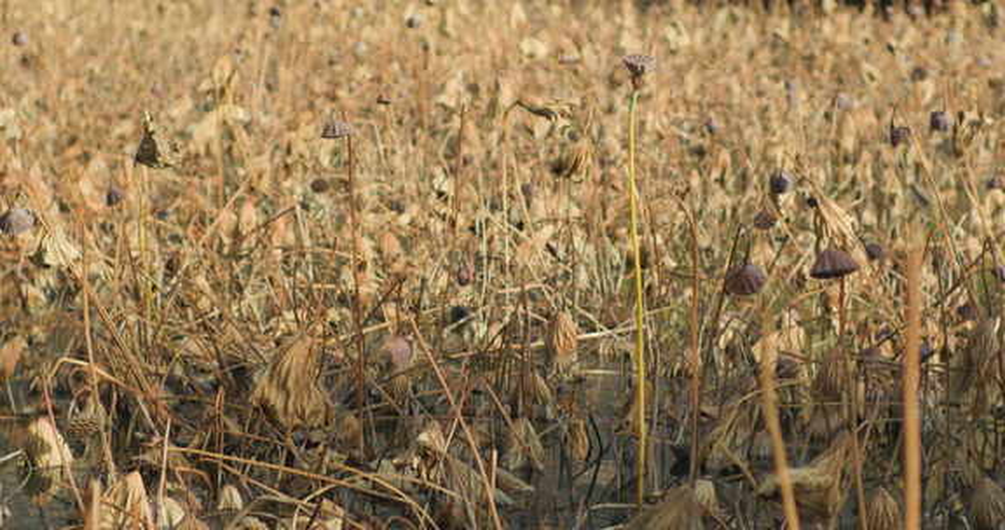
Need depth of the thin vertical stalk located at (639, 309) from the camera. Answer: Around 184.9 inches.
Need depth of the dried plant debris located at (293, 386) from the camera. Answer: Around 180.9 inches.
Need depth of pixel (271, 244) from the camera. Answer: Around 273.9 inches.
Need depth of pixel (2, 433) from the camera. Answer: Around 232.9 inches.
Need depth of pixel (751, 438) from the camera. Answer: Around 212.0 inches.
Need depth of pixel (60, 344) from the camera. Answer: Around 249.7 inches.
